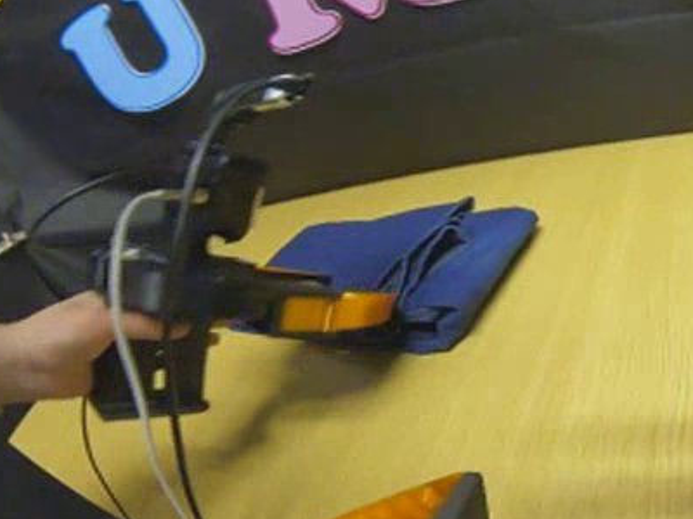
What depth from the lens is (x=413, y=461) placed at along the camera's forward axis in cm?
35.3

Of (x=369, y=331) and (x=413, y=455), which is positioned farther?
(x=369, y=331)

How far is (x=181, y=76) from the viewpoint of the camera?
89.5 centimetres

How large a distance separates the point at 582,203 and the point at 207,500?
50.6 centimetres

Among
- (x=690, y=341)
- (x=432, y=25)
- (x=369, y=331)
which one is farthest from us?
(x=432, y=25)

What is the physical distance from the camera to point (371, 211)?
31.82 inches

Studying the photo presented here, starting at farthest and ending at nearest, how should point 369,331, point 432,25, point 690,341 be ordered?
point 432,25
point 369,331
point 690,341

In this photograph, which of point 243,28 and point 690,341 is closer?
point 690,341

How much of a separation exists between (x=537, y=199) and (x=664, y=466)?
429mm

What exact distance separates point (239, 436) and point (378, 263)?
22.1cm

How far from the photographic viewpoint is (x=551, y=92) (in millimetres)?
669

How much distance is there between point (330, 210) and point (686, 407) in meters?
0.69

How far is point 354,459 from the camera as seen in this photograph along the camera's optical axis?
383 millimetres

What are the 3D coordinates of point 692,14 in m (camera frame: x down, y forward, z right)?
(-0.349, 0.511, 0.374)

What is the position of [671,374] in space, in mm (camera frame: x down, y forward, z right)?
(86, 300, 201)

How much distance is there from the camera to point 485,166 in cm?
78.0

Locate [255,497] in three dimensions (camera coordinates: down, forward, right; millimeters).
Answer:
(198, 397, -89)

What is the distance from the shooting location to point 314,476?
0.39m

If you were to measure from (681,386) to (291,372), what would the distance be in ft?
1.17

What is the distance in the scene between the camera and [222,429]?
50.0 centimetres

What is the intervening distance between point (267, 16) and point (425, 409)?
680 mm

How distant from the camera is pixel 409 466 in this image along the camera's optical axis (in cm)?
35.0
